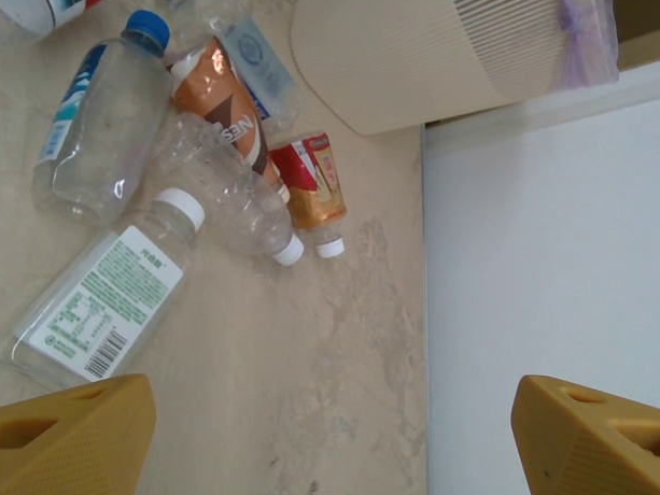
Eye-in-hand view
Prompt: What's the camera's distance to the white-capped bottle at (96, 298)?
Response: I'd estimate 0.263 meters.

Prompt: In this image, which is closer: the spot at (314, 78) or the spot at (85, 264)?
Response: the spot at (85, 264)

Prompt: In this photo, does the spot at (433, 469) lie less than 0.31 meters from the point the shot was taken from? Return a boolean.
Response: False

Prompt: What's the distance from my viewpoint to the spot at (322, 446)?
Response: The depth is 0.472 meters.

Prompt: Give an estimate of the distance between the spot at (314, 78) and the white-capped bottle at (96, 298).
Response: Close to 0.357 meters.

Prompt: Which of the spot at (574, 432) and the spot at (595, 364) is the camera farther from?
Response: That would be the spot at (595, 364).

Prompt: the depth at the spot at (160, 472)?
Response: Roughly 0.326 meters.

